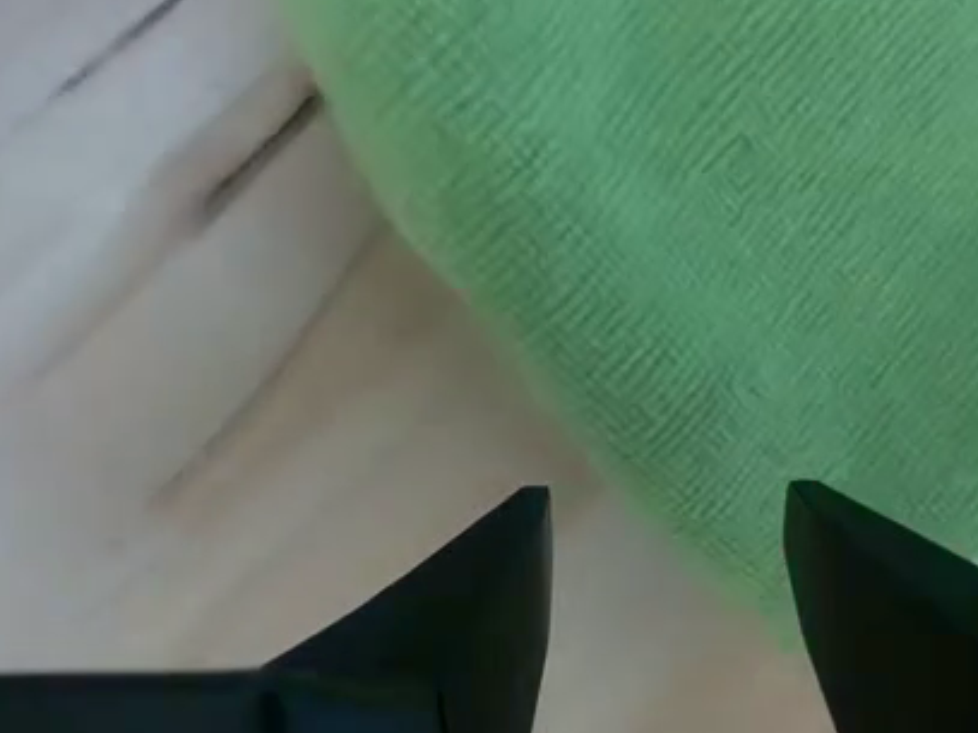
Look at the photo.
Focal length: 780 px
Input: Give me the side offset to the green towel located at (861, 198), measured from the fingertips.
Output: Right by 3.6 cm.
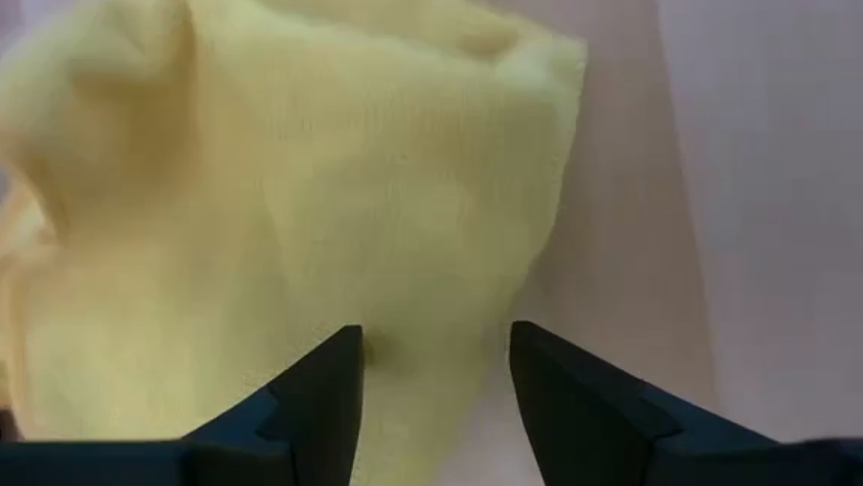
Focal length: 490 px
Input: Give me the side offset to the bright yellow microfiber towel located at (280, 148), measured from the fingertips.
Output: Left by 3.5 cm.
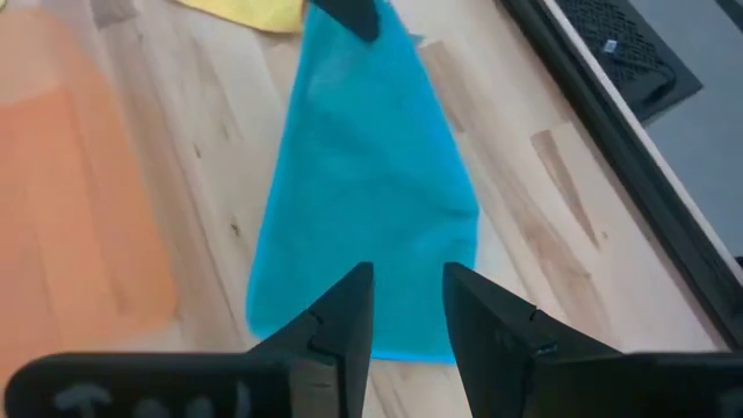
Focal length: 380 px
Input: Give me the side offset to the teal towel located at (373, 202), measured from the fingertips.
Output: Left by 1.1 cm.
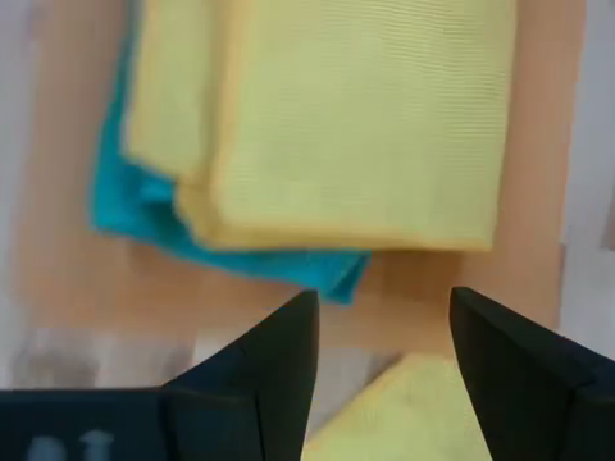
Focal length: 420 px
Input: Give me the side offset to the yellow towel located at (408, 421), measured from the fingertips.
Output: Right by 2.2 cm.
